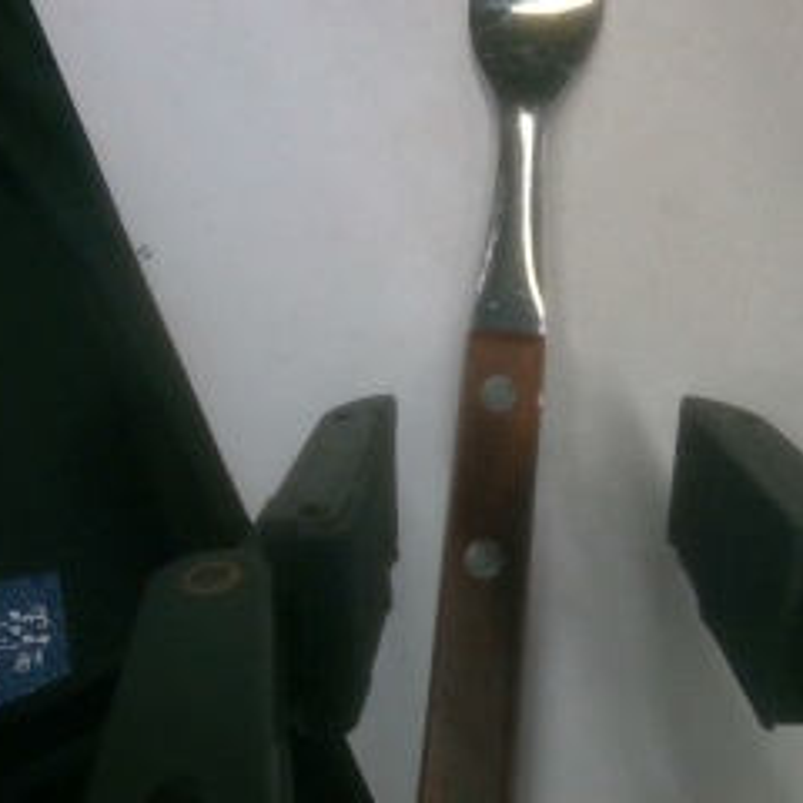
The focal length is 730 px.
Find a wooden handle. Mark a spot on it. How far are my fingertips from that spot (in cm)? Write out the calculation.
Where the fingertips would meet: pixel (528, 444), depth ≈ 11.2 cm
Wooden handle: pixel (470, 737), depth ≈ 11.5 cm
Forward = object depth - fingertip depth = 11.5 - 11.2 = 0.3 cm
Right of the fingertips ≈ -0.9 cm
Down from the fingertips ≈ 4.7 cm
Straight-line distance = √(forward² + right² + down²) = √(0.3² + (-0.9)² + 4.7²) = 4.8 cm
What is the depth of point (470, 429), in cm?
12.0
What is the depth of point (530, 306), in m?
0.125
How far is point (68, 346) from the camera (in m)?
0.141
